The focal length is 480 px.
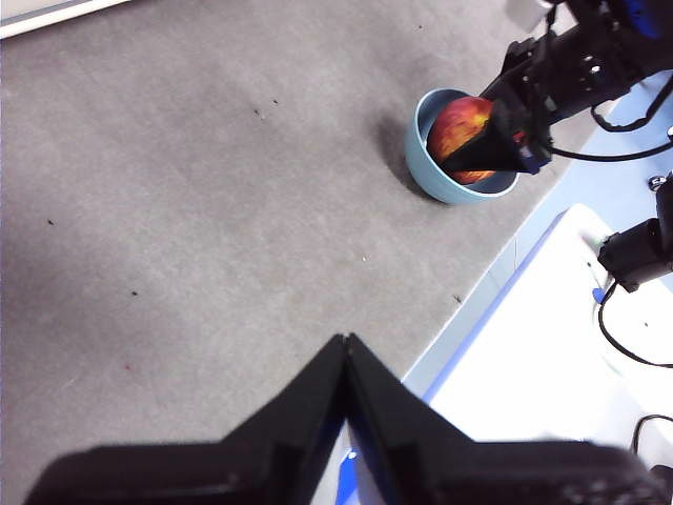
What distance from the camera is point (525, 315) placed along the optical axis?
47.3 centimetres

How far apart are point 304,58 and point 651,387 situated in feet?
1.631

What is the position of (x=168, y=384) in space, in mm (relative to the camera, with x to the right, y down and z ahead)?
(-116, 87, 317)

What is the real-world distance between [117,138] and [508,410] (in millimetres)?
393

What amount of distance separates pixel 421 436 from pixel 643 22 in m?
0.337

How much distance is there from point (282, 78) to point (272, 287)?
0.214 metres

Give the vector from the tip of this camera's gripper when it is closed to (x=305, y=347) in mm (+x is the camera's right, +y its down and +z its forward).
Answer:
(-31, 43, 243)

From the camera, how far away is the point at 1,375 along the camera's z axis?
0.922 ft

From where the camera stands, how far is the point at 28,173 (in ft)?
1.087

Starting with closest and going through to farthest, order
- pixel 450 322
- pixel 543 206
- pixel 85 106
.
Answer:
1. pixel 85 106
2. pixel 450 322
3. pixel 543 206

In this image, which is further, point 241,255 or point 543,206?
point 543,206

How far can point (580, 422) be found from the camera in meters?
0.449

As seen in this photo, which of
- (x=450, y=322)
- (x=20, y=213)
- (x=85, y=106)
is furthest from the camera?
(x=450, y=322)

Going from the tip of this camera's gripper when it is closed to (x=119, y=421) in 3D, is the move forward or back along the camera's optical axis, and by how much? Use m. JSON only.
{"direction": "forward", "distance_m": 0.174}

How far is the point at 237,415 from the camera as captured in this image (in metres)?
0.327

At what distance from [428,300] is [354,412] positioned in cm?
33.5

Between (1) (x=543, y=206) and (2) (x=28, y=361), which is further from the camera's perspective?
(1) (x=543, y=206)

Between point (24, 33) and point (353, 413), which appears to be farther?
point (24, 33)

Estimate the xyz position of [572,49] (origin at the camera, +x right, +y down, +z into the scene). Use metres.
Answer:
(0.163, -0.145, 0.343)

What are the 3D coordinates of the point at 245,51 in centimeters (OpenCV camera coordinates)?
(-9.4, -19.2, 45.4)

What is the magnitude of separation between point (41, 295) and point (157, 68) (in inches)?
8.31

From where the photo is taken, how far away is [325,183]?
0.434m

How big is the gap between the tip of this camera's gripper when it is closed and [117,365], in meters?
0.240

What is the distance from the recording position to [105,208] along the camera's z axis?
344mm

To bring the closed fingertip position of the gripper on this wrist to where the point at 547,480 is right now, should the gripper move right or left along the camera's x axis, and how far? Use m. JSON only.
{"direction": "right", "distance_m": 0.021}

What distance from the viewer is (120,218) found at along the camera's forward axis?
0.345 metres

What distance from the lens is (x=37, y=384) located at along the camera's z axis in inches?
11.30
